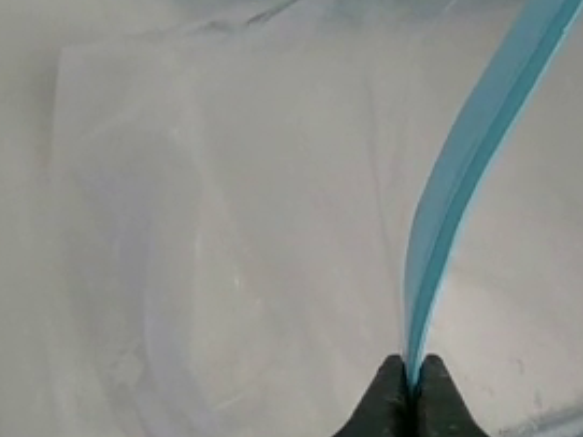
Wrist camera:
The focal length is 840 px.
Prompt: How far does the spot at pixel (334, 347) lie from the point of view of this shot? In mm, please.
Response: roughly 382 millimeters

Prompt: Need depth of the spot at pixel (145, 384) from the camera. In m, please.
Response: roughly 0.360 meters

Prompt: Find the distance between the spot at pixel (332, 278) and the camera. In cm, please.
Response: roughly 38.7 centimeters

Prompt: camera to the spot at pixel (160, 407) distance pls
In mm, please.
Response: roughly 360 millimeters

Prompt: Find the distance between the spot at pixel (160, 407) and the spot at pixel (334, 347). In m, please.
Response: roughly 0.080 meters

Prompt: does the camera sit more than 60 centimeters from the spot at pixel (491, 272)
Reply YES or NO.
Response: NO

